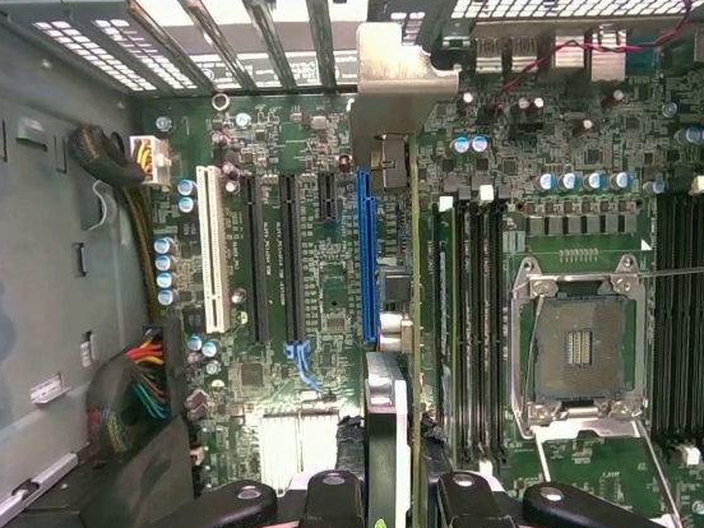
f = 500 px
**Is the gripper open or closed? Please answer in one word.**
Closed

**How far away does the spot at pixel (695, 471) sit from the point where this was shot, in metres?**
About 0.280 metres

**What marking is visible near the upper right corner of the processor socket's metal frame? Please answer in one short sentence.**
A small white triangle is printed on the board there.

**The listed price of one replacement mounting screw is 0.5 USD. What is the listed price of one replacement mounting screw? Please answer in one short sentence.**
The listed price of one replacement mounting screw is 0.5 USD.

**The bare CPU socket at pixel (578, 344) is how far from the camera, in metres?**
About 0.274 metres

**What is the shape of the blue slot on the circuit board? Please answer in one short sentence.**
The blue slot is long, narrow and rectangular.

